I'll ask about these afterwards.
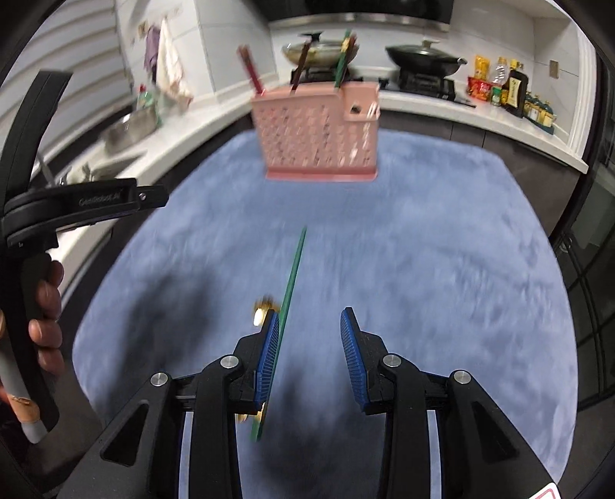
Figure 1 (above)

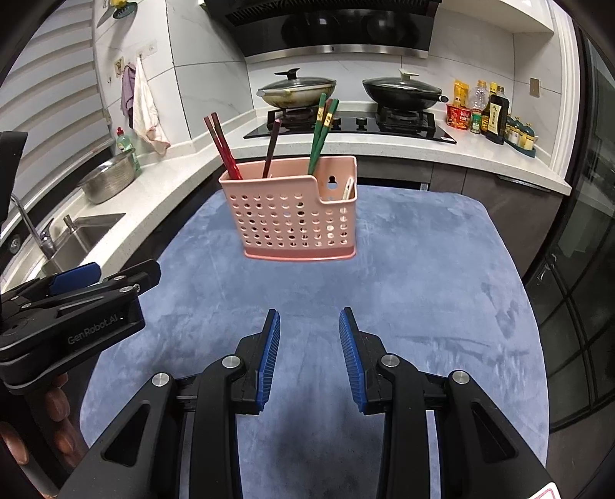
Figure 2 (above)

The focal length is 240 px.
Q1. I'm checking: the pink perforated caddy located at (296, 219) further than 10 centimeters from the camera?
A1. Yes

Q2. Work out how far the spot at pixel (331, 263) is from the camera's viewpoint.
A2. Close to 36.6 centimeters.

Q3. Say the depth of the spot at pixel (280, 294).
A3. 33.4 centimeters.

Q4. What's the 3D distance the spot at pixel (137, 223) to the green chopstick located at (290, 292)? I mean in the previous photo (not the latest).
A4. Around 40.0 centimeters.

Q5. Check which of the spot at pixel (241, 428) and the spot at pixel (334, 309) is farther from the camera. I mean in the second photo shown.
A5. It's the spot at pixel (334, 309).

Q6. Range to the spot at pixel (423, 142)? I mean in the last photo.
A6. 61.4 centimeters or so.

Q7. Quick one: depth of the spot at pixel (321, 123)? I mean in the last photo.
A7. Somewhere near 27.2 centimeters.

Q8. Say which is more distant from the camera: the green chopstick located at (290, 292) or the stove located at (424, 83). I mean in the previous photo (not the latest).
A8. The stove is deeper.

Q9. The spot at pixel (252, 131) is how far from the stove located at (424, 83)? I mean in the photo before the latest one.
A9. Straight line: 70.1 centimeters.

